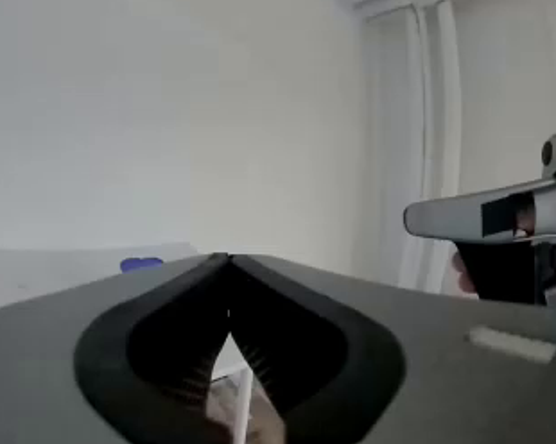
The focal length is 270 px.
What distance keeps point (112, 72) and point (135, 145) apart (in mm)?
254

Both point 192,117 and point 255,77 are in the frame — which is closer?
point 192,117

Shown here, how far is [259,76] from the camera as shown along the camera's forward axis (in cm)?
100.5

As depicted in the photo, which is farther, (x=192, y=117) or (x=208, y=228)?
(x=208, y=228)

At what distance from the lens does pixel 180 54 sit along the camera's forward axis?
2.503ft

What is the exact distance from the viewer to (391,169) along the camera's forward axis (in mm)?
1728

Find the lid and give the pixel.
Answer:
(144, 262)

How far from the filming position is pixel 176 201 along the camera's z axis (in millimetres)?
919

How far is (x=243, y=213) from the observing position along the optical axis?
3.702 feet

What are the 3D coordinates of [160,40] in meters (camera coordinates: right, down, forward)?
(-0.385, -0.596, 0.701)

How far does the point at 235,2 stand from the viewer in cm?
83.7

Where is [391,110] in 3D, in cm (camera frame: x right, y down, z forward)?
(76.5, -67.5, 163.8)

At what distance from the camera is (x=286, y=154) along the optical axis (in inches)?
47.53

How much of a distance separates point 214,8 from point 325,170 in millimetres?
957

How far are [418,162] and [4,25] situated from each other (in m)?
1.912

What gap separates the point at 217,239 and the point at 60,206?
1.924 feet

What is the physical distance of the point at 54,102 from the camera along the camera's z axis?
0.560m

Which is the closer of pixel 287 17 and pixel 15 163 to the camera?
pixel 15 163
